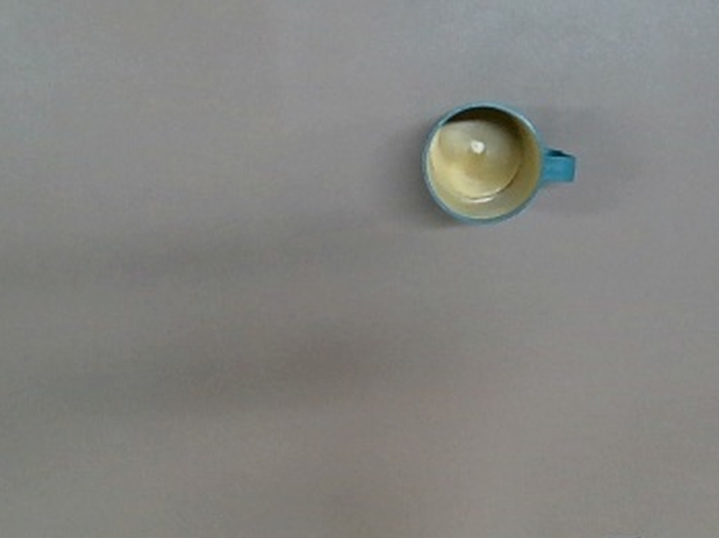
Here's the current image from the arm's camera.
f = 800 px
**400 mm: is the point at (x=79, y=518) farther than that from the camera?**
Yes.

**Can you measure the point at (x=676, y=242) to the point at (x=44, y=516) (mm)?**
Approx. 600 mm.

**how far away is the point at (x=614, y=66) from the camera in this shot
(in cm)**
Approx. 59.9 cm.

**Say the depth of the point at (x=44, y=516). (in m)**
Approx. 0.737 m.

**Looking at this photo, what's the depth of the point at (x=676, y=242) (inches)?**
Approx. 24.5 in.

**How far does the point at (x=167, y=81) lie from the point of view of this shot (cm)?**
Approx. 63.9 cm.

